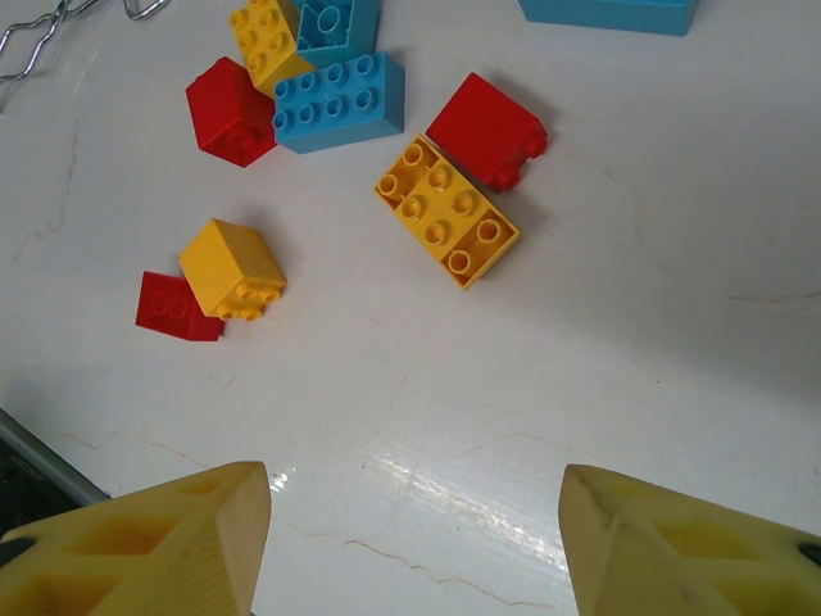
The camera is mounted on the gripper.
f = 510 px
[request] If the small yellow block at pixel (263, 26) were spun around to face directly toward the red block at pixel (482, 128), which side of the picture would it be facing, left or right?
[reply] Right.
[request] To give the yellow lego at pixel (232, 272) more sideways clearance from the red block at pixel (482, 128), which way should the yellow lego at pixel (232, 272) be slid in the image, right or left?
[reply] Left.
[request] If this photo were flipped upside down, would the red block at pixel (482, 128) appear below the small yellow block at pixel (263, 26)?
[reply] No.
